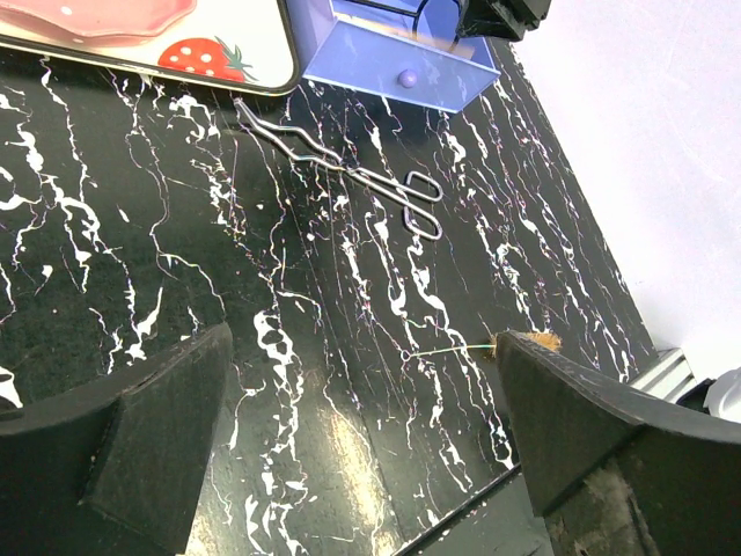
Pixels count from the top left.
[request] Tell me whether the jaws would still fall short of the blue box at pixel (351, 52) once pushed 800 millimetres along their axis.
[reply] No
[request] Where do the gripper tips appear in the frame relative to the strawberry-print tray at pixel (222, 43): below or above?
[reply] Below
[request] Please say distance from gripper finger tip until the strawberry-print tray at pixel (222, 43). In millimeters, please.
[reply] 368 millimetres
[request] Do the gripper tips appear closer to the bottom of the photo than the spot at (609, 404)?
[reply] No
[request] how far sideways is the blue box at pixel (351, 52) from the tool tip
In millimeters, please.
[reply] Left 21 millimetres
